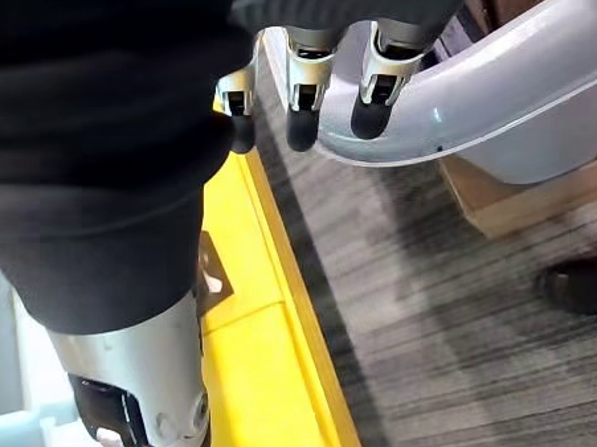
When the point at <339, 278> and the point at <432, 390> are compared by camera distance, the farther is the point at <339, 278>.
From the viewpoint of this photo, the point at <474, 247> is 0.61 m away.
Of the point at <162, 389> and the point at <208, 261>, the more distant from the viewpoint is the point at <208, 261>.
In the comparison between the point at <592, 169> and the point at <405, 189>, the closer to the camera is the point at <592, 169>.
